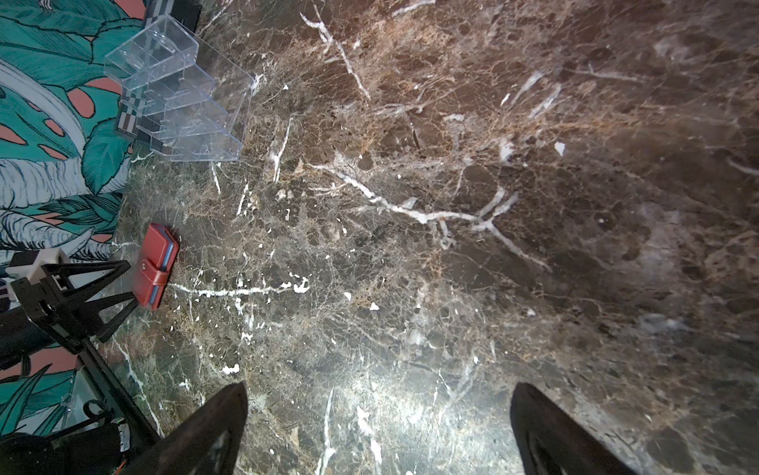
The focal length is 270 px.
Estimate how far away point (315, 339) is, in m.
0.246
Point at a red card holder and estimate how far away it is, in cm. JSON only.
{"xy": [159, 249], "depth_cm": 39.6}
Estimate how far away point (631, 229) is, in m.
0.144
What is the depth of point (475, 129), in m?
0.194
